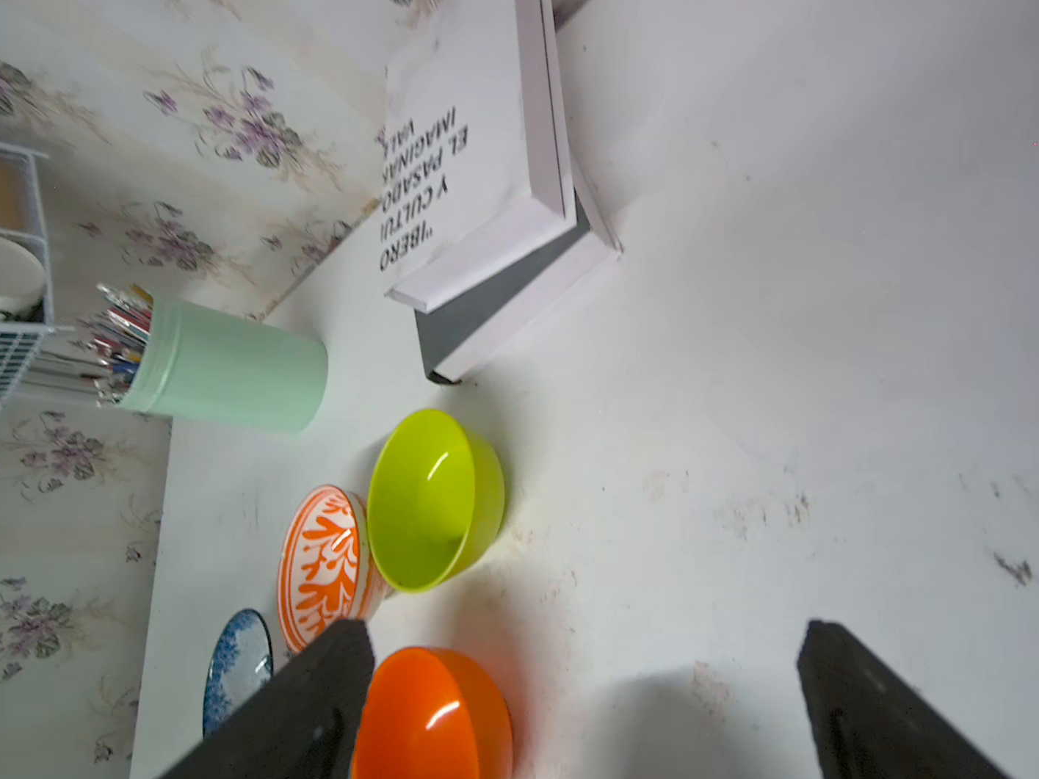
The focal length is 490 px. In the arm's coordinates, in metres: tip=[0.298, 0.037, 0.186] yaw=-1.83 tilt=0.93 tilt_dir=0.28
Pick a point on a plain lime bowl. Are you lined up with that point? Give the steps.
Plain lime bowl: pixel (436, 484)
Spot straight below the gripper: (792, 579)
Gap right in the image ≈ -0.244 m
Gap up in the image ≈ 0.050 m
Image right, in the arm's axes = (cos(yaw), sin(yaw)) = (cos(-1.83), sin(-1.83)) = (-0.256, -0.967)
Image up, in the arm's axes = (-sin(yaw), cos(yaw)) = (0.967, -0.256)
Move = gap right * image right + gap up * image up = -0.244 * (-0.256, -0.967) + 0.050 * (0.967, -0.256) = (0.111, 0.223) m
New position = tip + move = (0.298, 0.037) + (0.111, 0.223) = (0.409, 0.260) m
Length of the move = sqrt(0.111^2 + 0.223^2) = 0.249 m
Lined up (within 0.02 m)? 0.249 >= 0.02, so no
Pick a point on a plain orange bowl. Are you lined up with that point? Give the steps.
Plain orange bowl: pixel (436, 725)
Spot straight below the gripper: (792, 579)
Gap right in the image ≈ -0.222 m
Gap up in the image ≈ -0.093 m
Image right, in the arm's axes = (cos(yaw), sin(yaw)) = (cos(-1.83), sin(-1.83)) = (-0.256, -0.967)
Image up, in the arm's axes = (-sin(yaw), cos(yaw)) = (0.967, -0.256)
Move = gap right * image right + gap up * image up = -0.222 * (-0.256, -0.967) + (-0.093) * (0.967, -0.256) = (-0.033, 0.238) m
New position = tip + move = (0.298, 0.037) + (-0.033, 0.238) = (0.265, 0.275) m
Length of the move = sqrt((-0.033)^2 + 0.238^2) = 0.240 m
Lined up (within 0.02 m)? 0.240 >= 0.02, so no
